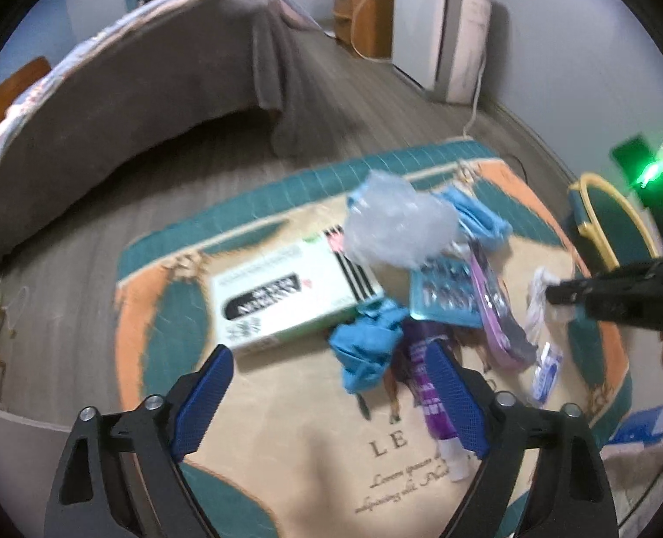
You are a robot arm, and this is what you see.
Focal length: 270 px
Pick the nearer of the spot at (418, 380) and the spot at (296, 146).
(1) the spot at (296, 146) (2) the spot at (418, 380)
2
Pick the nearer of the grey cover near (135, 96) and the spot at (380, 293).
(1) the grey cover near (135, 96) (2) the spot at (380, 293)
2
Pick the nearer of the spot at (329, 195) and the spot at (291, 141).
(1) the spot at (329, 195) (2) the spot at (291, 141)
1
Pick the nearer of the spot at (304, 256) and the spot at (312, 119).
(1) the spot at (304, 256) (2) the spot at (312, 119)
1
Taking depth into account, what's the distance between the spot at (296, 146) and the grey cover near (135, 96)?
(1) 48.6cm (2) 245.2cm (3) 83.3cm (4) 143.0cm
1
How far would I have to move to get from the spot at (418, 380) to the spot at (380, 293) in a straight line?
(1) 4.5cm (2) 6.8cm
2
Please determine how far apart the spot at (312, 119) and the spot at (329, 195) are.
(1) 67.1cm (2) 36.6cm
1
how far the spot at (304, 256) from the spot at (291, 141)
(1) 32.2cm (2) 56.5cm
2
